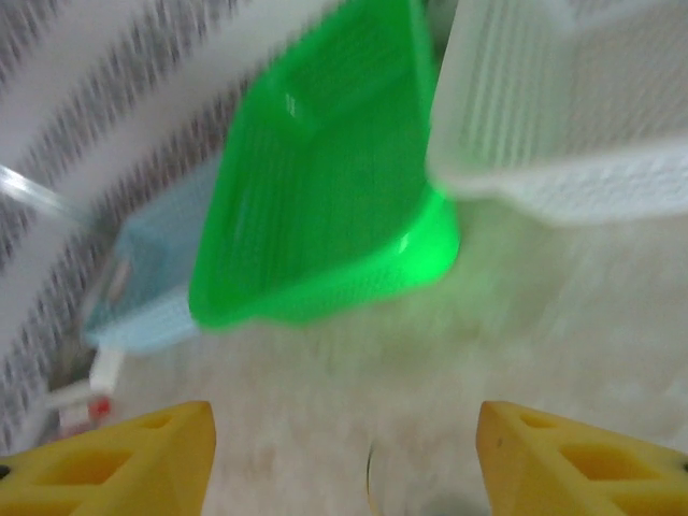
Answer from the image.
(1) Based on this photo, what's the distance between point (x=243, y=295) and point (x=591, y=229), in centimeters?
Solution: 30.1cm
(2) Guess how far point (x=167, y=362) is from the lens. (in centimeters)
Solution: 55.8cm
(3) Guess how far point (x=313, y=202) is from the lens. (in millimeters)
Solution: 500mm
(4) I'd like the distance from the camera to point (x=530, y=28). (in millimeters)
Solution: 316mm
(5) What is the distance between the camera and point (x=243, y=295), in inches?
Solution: 16.3in
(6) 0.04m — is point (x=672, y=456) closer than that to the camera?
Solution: no
